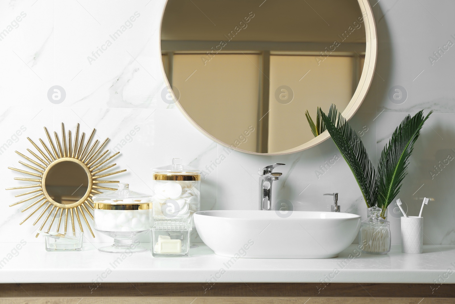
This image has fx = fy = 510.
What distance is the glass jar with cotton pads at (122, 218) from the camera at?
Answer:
1.39 m
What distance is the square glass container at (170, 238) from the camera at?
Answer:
1.33 m
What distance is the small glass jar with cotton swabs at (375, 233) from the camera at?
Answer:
1.42 m
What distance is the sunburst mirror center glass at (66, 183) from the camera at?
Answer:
1.55 m
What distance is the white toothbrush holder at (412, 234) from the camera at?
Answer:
1.44 m
